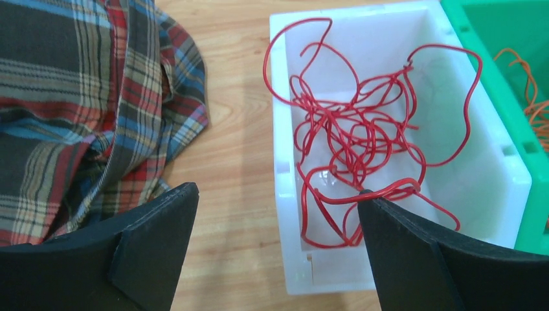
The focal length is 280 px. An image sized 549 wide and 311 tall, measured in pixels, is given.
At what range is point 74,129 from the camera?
0.199m

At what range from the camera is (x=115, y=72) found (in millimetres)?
209

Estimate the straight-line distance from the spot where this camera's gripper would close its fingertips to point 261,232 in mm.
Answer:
68

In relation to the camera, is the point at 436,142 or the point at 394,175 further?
the point at 394,175

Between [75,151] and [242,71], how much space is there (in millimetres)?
164

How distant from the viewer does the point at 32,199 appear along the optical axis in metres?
0.183

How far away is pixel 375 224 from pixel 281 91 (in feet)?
0.296

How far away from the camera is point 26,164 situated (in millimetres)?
186

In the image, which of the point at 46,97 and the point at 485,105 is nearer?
the point at 485,105

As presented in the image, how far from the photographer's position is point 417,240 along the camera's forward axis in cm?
8.5

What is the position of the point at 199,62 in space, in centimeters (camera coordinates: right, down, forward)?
(-8.1, -9.7, 28.2)

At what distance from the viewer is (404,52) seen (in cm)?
21.5

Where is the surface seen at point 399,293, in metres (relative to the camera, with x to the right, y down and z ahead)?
(0.042, 0.048, 0.098)

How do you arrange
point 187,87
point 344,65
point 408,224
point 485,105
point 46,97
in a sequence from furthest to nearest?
point 187,87 → point 344,65 → point 46,97 → point 485,105 → point 408,224

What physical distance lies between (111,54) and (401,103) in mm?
235

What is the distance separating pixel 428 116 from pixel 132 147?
214 millimetres

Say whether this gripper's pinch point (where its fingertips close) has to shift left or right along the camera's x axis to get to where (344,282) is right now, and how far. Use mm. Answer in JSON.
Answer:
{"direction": "right", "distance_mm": 36}

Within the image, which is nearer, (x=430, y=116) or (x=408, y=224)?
(x=408, y=224)

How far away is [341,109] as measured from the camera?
9.54 inches

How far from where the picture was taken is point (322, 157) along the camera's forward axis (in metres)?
0.225

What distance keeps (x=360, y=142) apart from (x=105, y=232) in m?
0.181

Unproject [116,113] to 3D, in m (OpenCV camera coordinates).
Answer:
(-0.123, -0.034, 0.208)

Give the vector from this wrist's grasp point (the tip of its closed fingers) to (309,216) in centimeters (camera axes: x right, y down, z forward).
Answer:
(2.3, 2.5, 5.8)

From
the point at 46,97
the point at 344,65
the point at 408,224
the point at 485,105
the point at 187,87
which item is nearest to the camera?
the point at 408,224

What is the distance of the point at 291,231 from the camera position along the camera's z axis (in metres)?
0.141

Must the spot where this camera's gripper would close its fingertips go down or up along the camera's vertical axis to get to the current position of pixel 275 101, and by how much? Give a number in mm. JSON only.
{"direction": "up", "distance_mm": 51}

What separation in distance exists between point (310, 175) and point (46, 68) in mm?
191
